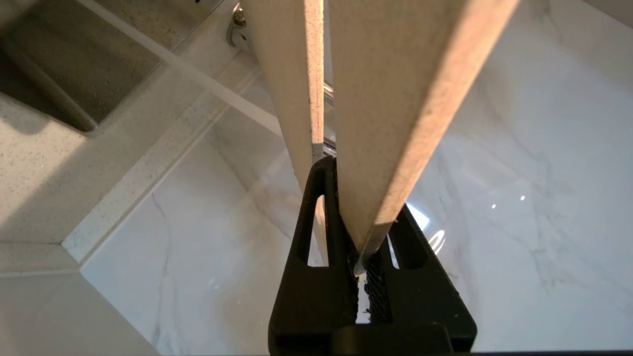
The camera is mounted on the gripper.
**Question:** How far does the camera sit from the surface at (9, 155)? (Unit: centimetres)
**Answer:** 33.0

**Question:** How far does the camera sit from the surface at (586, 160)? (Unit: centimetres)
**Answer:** 48.2

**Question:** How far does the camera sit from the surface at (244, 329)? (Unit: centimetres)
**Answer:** 44.9

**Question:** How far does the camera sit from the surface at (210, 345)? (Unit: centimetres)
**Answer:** 44.6

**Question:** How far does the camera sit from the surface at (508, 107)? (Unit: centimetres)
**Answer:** 50.7

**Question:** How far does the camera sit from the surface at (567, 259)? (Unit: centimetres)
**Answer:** 45.2

